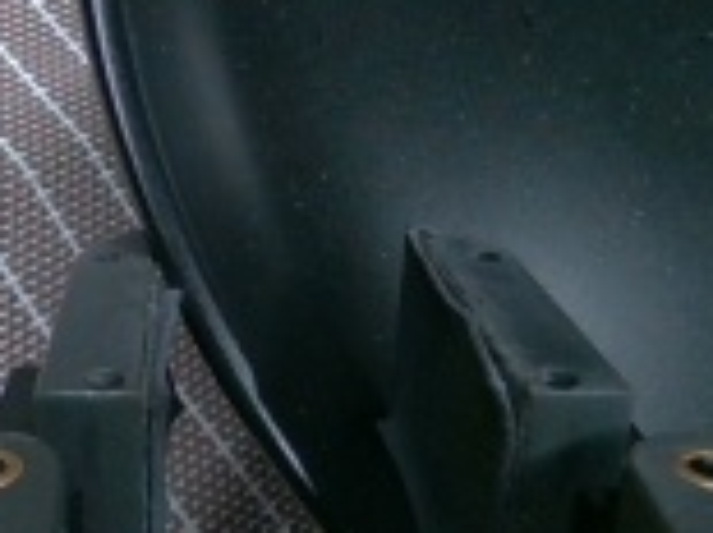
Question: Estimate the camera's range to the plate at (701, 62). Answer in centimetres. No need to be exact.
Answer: about 18 cm

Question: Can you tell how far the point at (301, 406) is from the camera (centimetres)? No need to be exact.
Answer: about 10 cm

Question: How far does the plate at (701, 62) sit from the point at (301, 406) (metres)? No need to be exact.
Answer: about 0.11 m

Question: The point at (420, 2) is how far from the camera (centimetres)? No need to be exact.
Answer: about 15 cm

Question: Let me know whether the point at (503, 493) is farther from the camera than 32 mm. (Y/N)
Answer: Y

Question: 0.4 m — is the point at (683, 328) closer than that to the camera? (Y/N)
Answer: Y

